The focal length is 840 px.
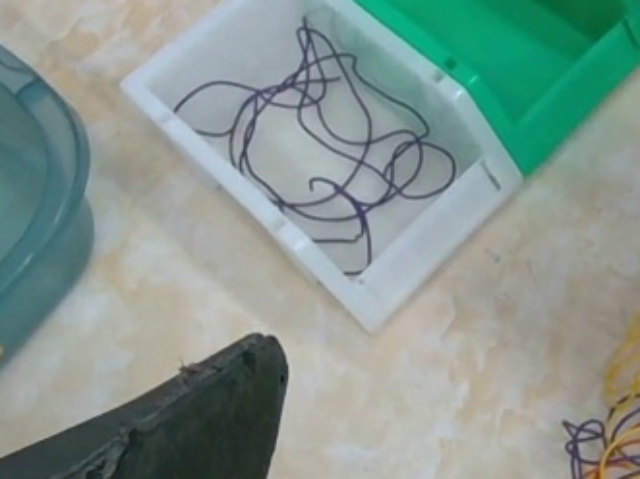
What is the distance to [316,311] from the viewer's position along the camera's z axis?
48.5 cm

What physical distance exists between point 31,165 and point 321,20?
205mm

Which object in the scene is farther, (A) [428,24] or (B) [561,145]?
(A) [428,24]

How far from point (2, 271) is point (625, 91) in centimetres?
35.3

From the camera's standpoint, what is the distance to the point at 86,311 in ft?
1.702

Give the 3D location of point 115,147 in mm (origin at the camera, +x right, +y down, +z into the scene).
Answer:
(-121, -56, 558)

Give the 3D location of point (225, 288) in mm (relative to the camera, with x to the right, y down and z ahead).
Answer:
(-51, 28, 504)

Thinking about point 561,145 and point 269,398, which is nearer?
point 269,398

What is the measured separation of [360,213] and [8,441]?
226 millimetres

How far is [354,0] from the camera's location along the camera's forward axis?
462 mm

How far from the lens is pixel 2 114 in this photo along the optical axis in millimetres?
542

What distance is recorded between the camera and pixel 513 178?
1.483ft

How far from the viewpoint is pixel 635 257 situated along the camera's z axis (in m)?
0.450

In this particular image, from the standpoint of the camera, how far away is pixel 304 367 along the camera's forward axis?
0.474 m

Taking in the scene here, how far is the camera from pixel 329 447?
45.4cm

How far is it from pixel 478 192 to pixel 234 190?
0.126 metres

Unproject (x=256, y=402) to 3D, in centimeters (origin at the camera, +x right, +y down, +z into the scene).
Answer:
(-1.0, 2.6, 14.1)

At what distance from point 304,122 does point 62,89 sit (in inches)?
6.42

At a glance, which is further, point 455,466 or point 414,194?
point 414,194

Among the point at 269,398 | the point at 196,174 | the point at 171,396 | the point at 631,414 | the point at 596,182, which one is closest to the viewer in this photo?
the point at 171,396

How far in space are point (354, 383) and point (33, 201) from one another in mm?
231

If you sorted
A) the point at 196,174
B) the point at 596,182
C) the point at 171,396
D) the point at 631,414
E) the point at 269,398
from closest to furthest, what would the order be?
1. the point at 171,396
2. the point at 269,398
3. the point at 631,414
4. the point at 596,182
5. the point at 196,174

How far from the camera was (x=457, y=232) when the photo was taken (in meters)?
0.449
